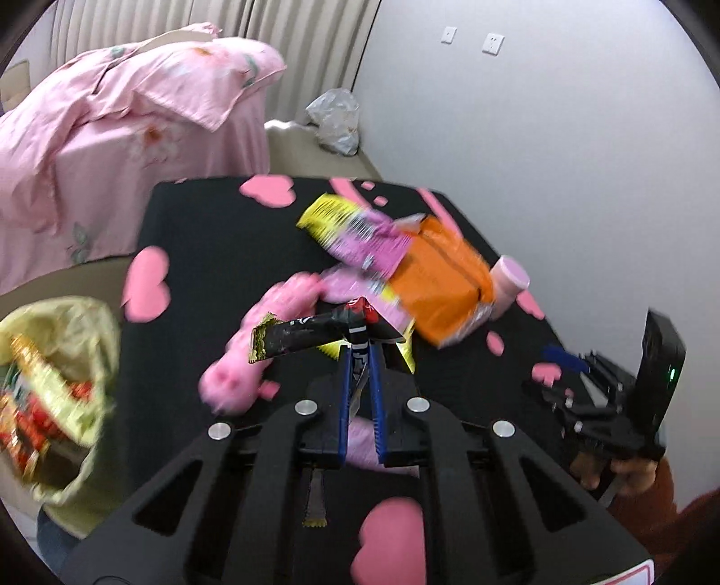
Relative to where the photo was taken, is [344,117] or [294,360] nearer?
[294,360]

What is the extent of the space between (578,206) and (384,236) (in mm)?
600

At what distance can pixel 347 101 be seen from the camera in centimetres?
150.2

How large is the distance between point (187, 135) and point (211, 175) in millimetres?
84

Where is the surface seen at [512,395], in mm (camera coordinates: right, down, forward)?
(169, 118, 250)

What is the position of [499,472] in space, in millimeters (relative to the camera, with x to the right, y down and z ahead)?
(37, 48, 53)

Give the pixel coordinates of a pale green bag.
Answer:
(59, 386)

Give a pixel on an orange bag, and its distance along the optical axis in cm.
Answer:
(438,288), 26.1 cm

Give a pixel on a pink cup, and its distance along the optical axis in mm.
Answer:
(508, 283), 282 mm

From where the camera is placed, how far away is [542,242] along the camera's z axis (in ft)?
2.118

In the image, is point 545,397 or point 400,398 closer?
point 400,398

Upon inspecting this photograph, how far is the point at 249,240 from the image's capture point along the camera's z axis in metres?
0.275

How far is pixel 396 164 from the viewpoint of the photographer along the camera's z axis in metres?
1.350

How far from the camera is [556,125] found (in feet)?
1.669

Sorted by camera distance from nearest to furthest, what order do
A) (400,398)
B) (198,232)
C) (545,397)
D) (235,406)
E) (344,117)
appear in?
(400,398) < (235,406) < (545,397) < (198,232) < (344,117)

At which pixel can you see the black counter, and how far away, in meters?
[202,251], 0.245 meters

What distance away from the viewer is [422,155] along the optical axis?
1132mm

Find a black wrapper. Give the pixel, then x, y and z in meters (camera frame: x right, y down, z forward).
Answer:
[306, 335], at (-0.022, 0.021, 0.119)

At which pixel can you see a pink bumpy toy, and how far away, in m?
(237, 375), 0.153 m

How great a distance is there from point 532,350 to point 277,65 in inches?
31.16

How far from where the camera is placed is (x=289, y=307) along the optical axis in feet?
0.701

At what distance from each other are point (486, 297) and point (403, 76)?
1457 mm

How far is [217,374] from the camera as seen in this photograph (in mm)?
149
